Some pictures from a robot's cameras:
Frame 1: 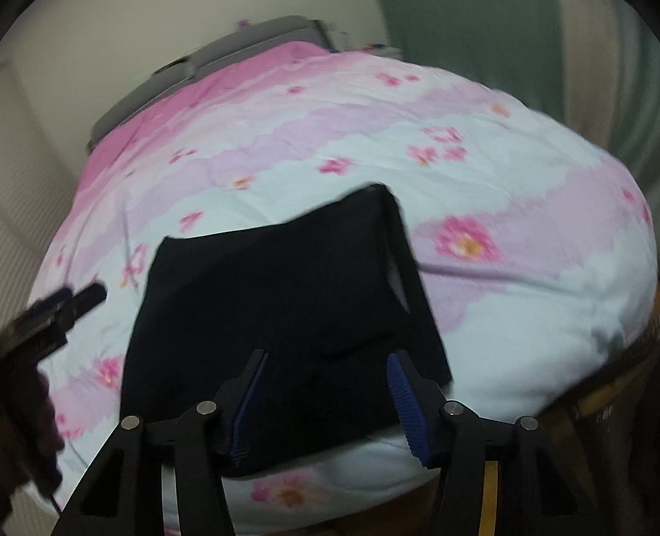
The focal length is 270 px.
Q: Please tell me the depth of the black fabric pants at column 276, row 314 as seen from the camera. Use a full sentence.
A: The distance from the camera to the black fabric pants at column 276, row 314 comes out to 222 millimeters.
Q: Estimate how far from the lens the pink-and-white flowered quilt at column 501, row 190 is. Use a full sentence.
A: From where the picture was taken, the pink-and-white flowered quilt at column 501, row 190 is about 320 millimeters away.
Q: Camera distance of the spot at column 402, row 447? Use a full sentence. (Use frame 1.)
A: The distance between the lens and the spot at column 402, row 447 is 170 millimeters.
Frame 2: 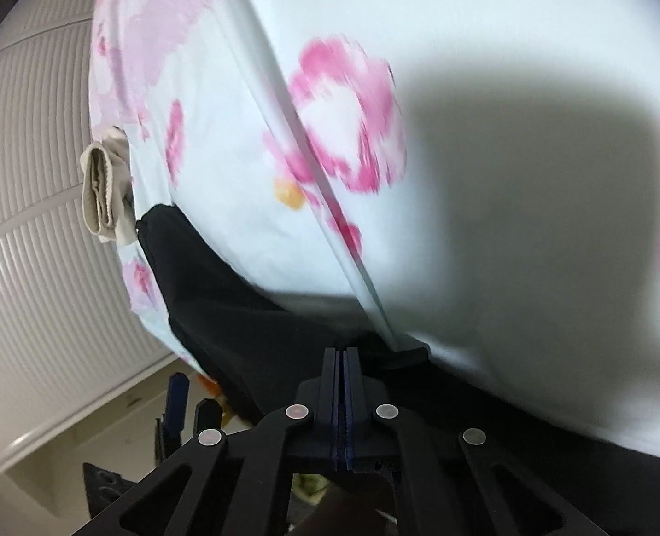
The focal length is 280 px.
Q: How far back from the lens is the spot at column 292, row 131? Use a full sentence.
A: The range from the camera to the spot at column 292, row 131 is 126 millimeters.
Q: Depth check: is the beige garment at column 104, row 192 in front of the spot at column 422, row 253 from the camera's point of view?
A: no
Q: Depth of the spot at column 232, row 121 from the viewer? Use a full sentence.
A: The camera sees the spot at column 232, row 121 at a depth of 151 millimeters.
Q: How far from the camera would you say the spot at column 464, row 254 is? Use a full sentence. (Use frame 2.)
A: From the look of it, the spot at column 464, row 254 is 100 millimeters from the camera.
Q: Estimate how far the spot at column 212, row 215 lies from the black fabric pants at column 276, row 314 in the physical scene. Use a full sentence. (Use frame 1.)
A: The black fabric pants at column 276, row 314 and the spot at column 212, row 215 are 256 millimeters apart.
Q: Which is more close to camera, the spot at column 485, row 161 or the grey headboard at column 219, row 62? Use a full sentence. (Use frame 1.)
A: Looking at the spot at column 485, row 161 and the grey headboard at column 219, row 62, the camera sits closer to the spot at column 485, row 161.
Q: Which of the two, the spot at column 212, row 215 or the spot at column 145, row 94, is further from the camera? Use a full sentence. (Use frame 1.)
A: Of the spot at column 212, row 215 and the spot at column 145, row 94, the one sitting further away is the spot at column 145, row 94.
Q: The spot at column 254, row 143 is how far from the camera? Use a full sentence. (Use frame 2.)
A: The scene depth at the spot at column 254, row 143 is 148 millimeters.
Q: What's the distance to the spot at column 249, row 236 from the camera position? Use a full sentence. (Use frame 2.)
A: The estimated depth of the spot at column 249, row 236 from the camera is 192 millimeters.
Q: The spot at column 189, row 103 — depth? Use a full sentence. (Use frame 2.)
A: Looking through the camera, the spot at column 189, row 103 is about 175 millimeters away.
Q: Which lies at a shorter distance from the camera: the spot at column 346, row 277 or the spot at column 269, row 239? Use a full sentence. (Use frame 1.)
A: Between the spot at column 269, row 239 and the spot at column 346, row 277, the nearer to the camera turns out to be the spot at column 346, row 277.
